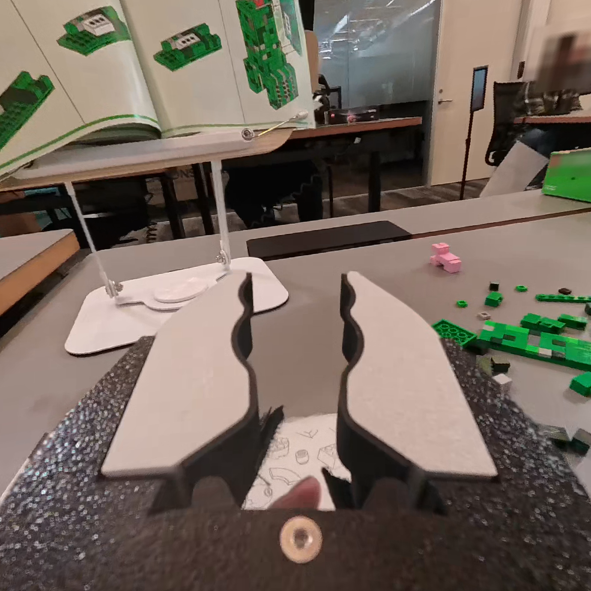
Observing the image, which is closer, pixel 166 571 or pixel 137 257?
pixel 166 571

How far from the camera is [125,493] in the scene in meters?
0.059

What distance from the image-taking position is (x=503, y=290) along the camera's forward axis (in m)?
0.357

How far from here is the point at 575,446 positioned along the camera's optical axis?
0.187 metres

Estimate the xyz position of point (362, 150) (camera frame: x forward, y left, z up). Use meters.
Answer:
(1.708, -0.330, 0.711)

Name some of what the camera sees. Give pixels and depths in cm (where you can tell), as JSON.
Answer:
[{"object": "grey table", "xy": [19, 413], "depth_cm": 25.7}, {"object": "white stand", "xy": [175, 307]}, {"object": "booklet", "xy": [99, 22], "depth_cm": 26.9}]

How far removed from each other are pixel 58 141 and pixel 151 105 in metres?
0.084

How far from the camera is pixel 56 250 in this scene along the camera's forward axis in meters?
0.507

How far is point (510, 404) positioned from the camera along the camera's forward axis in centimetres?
7.4

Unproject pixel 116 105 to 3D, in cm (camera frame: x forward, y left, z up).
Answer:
(26.3, 13.5, 14.4)

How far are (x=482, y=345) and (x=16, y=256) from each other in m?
0.563

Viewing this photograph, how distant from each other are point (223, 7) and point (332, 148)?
1.394m

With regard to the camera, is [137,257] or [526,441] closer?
[526,441]

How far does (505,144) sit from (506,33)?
5.580 ft

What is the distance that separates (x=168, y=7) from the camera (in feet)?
1.027

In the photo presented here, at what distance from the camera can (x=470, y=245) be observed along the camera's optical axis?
47.5 centimetres

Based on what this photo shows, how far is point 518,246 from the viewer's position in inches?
18.08

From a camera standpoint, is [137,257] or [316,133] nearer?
[137,257]
